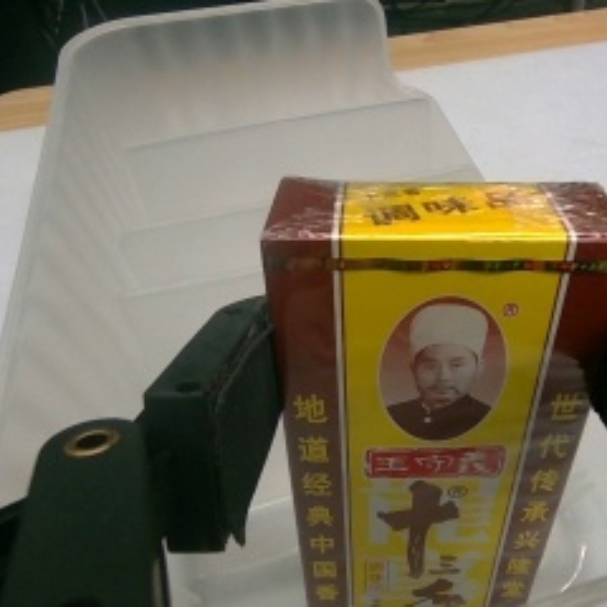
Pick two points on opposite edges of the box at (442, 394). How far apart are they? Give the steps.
Actual size ≈ 5.1 cm
Opposite edges: (283, 390), (586, 398)
Apparent size = √((586 - 283)² + (398 - 390)²) = 303 px
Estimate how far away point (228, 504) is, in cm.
7.1
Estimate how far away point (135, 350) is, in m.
0.172
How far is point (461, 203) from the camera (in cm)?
8.7
